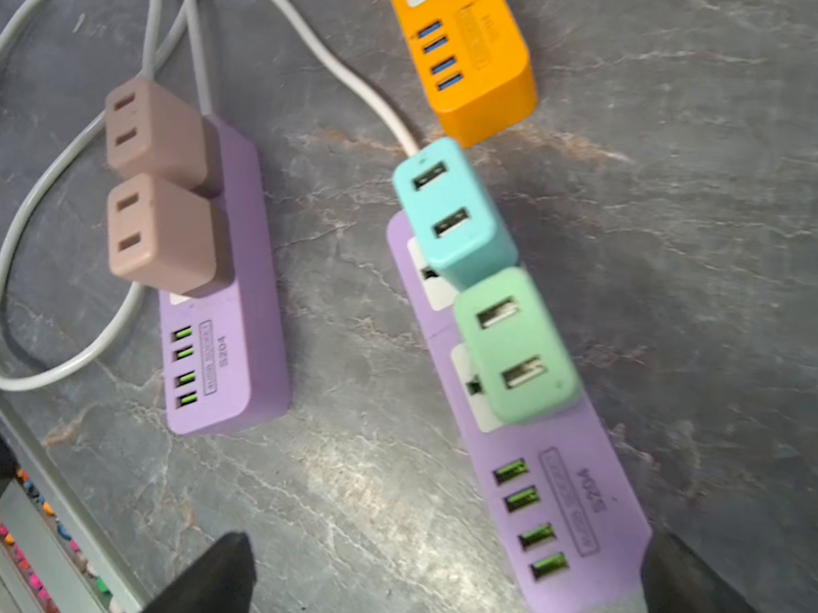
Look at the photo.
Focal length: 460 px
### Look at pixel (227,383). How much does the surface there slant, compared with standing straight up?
89 deg

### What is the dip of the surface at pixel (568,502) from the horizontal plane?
1 deg

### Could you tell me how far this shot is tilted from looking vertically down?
25 deg

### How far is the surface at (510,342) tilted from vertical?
90 deg

